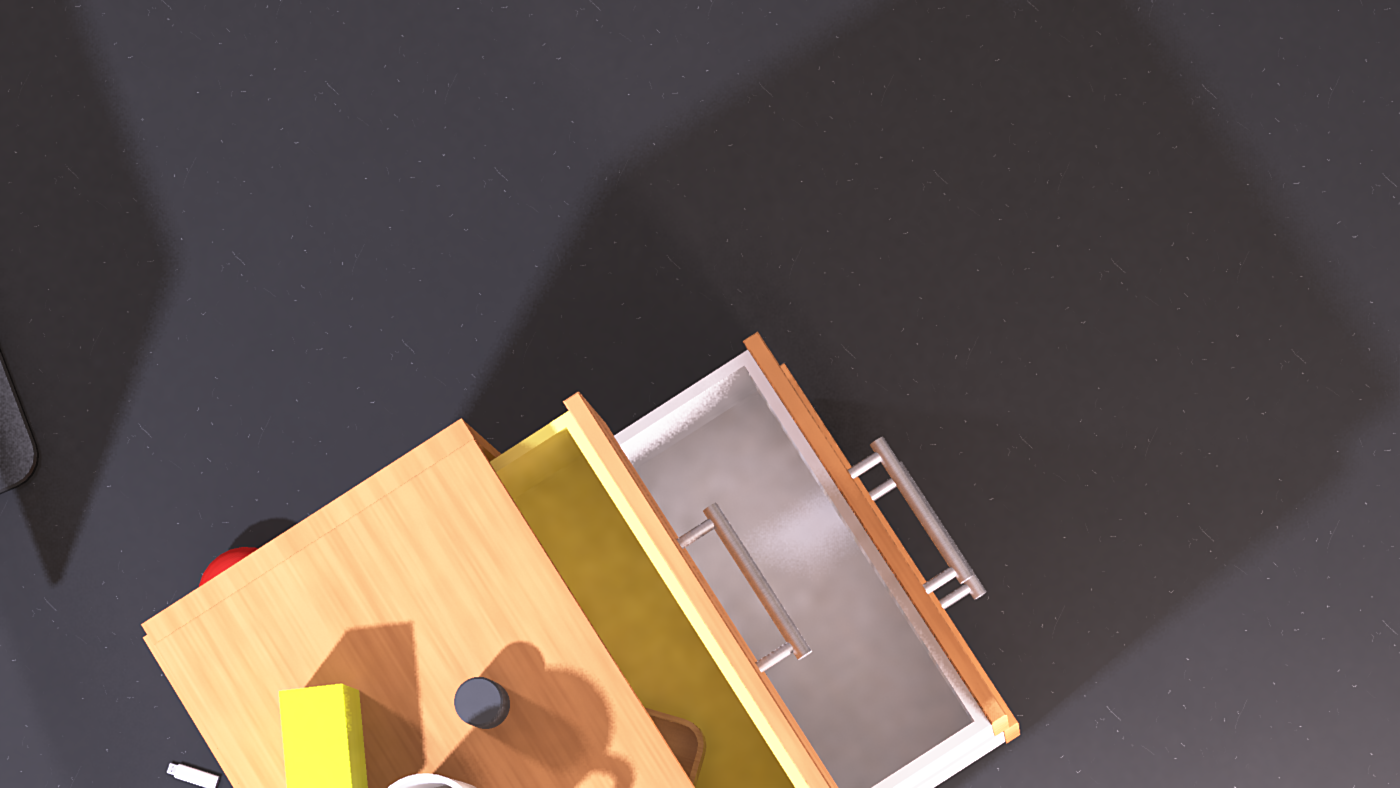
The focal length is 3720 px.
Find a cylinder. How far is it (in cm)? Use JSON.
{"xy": [482, 703], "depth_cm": 232.4}
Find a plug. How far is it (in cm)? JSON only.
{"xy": [193, 775], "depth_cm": 289.2}
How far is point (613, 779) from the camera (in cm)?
234.4
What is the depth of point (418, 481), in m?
2.38
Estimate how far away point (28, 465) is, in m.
2.94
